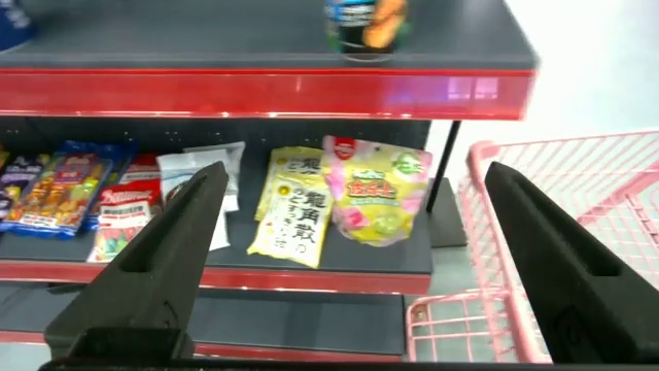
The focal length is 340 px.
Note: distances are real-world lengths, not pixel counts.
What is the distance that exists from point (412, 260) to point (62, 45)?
560mm

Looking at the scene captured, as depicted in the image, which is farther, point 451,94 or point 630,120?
point 630,120

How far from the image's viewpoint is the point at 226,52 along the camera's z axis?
287 mm

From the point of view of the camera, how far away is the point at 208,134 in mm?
765

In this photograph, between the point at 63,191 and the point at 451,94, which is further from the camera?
the point at 63,191

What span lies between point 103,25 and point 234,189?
0.405 meters

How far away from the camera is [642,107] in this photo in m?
1.508

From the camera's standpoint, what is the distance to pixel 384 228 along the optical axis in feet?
1.963

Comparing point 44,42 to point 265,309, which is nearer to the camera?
point 44,42

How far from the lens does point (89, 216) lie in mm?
693

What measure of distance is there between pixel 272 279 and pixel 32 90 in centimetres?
44.1

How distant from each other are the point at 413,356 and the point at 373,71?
2.623 ft

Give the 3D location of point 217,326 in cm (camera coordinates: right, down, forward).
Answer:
(-30.1, 38.4, 94.5)

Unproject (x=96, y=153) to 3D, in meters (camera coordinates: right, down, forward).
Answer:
(-0.515, -0.074, 0.766)

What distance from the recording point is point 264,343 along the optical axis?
0.916 m

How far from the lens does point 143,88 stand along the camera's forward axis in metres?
0.292

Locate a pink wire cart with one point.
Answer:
[624, 194]

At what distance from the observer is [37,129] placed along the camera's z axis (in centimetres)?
78.9
